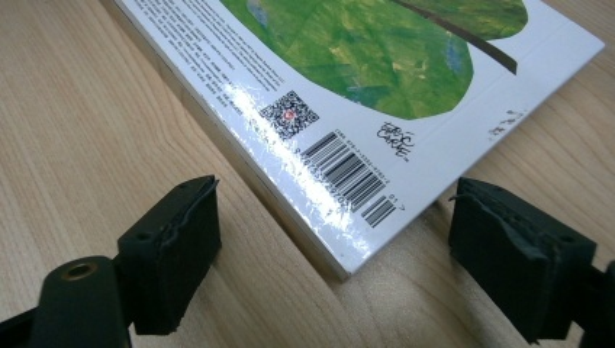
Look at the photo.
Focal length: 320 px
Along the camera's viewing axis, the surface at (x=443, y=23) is 5.0 in out.
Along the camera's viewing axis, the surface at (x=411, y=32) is 4.9 in out.
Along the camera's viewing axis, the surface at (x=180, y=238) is 2.7 in out.
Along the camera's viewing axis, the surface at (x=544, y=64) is 4.7 in out.
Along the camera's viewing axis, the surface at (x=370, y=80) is 4.5 in out.
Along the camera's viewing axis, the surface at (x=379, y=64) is 4.7 in out.
